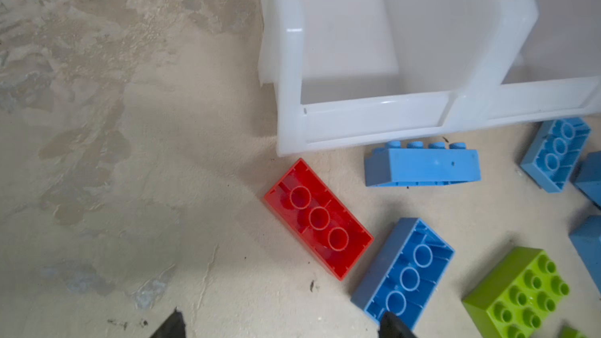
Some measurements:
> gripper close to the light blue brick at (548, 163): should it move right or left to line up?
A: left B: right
B
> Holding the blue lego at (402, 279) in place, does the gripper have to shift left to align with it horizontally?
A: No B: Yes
A
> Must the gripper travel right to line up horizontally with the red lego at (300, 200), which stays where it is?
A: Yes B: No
A
